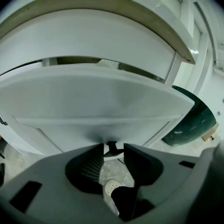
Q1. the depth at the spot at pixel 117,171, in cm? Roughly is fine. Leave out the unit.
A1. 44

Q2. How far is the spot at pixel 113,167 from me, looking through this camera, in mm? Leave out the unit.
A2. 463

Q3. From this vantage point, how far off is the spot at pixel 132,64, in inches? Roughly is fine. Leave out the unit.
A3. 5

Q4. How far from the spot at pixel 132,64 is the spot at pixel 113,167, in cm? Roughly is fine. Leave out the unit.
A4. 67

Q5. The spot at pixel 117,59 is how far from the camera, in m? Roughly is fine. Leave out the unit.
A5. 0.11

